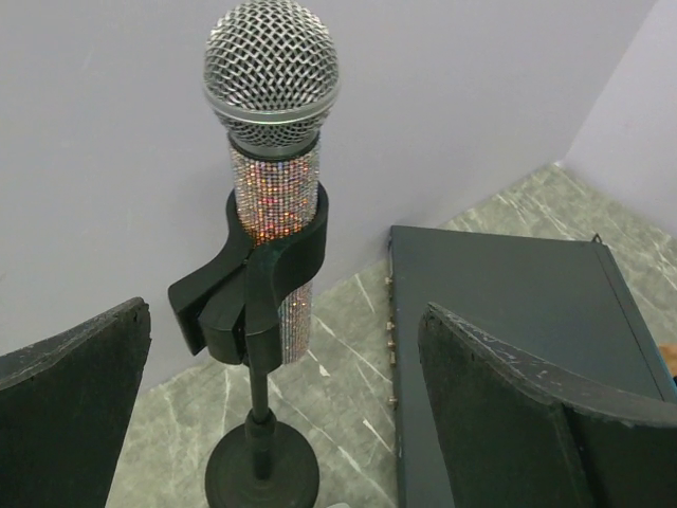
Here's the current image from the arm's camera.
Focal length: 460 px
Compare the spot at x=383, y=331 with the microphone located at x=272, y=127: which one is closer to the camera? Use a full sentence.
Of the spot at x=383, y=331 and the microphone located at x=272, y=127, the lower depth value goes to the microphone located at x=272, y=127.
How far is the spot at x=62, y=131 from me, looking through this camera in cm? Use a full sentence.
Looking through the camera, the spot at x=62, y=131 is about 27.0 centimetres away.
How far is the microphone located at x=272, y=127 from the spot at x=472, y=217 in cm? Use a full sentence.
The distance of the microphone located at x=272, y=127 from the spot at x=472, y=217 is about 62.2 centimetres.
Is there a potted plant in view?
No, there is no potted plant in view.
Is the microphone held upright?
Yes, the microphone is held upright.
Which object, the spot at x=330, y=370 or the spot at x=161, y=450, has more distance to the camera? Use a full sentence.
In terms of distance to the camera, between the spot at x=330, y=370 and the spot at x=161, y=450 the larger belongs to the spot at x=330, y=370.
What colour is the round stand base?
Black
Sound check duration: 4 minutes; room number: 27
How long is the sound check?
The sound check is 4 minutes long.
